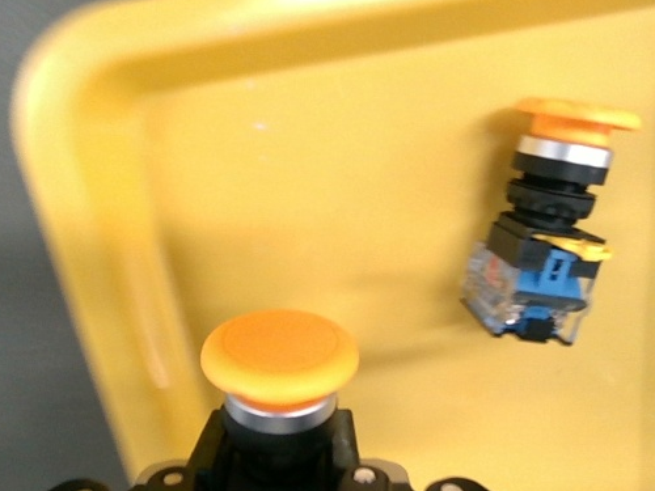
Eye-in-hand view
Prompt: From where this photo was taken, how far away is pixel (237, 457)? I need it in centimeters.
Response: 13 cm.

Prompt: From where this photo was taken, how far away is the yellow-capped button seen at (280, 364)? I need it in centimeters.
Response: 13 cm.

Prompt: From where this photo was taken, how far away is the yellow tray seen at (274, 149)? I need it in centimeters.
Response: 18 cm.

Prompt: From where this photo was taken, how far away is pixel (355, 89)? I need it in centimeters.
Response: 18 cm.

Prompt: From where this photo was taken, how far away is pixel (117, 136)? I need it in centimeters.
Response: 16 cm.

Prompt: From where this photo was taken, how far away is pixel (398, 314)? I need it in centimeters.
Response: 20 cm.

Prompt: So how far away from us is pixel (423, 390) in this picture? I need it in centimeters.
Response: 21 cm.

Prompt: Depth estimate for pixel (54, 468), please. I need it in centimeters.
Response: 21 cm.

